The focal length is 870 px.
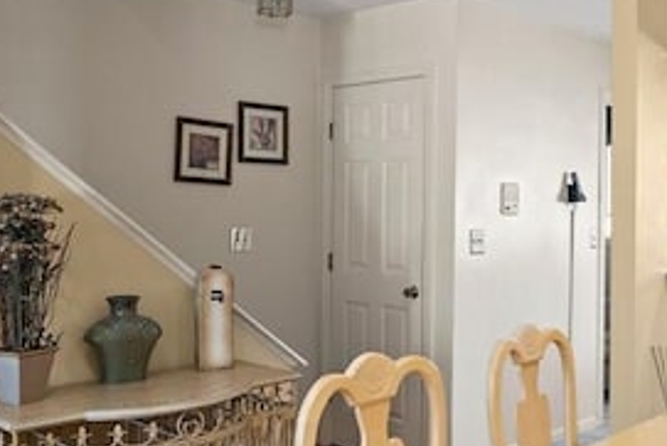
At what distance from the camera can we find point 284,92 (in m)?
4.82

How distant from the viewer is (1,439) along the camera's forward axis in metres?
2.54

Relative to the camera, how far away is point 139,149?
421 centimetres

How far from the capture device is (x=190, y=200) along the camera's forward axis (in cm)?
440

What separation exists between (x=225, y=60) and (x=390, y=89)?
33.4 inches

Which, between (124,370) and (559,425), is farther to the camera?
(559,425)

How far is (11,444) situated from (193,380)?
2.06 ft

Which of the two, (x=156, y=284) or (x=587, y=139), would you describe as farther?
(x=587, y=139)

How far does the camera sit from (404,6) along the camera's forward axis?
449 cm

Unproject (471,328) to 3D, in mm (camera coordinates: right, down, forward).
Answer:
(706, 537, 4339)

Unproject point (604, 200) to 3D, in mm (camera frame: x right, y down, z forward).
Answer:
(1688, -138, 5223)

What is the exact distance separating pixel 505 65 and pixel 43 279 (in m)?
2.70

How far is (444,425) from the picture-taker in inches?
72.6

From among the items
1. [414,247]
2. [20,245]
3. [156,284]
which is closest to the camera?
[20,245]

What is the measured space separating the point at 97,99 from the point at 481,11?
1.88 metres

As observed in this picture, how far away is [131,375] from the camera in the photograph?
293cm

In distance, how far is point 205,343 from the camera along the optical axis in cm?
315

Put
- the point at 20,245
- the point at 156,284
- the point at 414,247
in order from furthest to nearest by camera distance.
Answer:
the point at 414,247, the point at 156,284, the point at 20,245

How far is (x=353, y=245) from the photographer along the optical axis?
4.80 meters

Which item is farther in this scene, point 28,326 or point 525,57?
point 525,57

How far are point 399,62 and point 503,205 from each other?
92 centimetres

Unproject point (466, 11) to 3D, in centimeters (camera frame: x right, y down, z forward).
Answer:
(67, -105, 428)

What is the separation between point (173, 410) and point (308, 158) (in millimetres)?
2513
